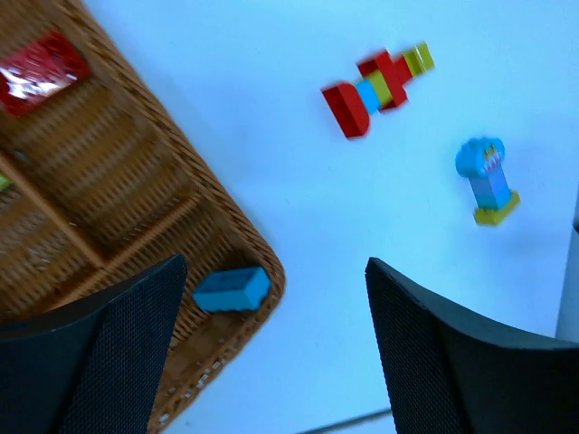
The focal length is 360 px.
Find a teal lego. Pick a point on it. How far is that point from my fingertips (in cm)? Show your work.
Where the fingertips would meet: at (274, 261), depth ≈ 14.9 cm
Teal lego: at (233, 289), depth ≈ 29.4 cm
Ahead = object depth - fingertip depth = 29.4 - 14.9 = 14.5 cm
Right of the fingertips ≈ -3.9 cm
Down from the fingertips ≈ 4.1 cm
Distance = √(ahead² + right² + down²) = √(14.5² + (-3.9)² + 4.1²) = 15.6 cm
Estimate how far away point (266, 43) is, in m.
0.348
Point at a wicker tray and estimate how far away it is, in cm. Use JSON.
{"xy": [111, 194], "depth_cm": 29.8}
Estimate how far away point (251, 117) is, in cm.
35.0
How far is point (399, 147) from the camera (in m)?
0.440
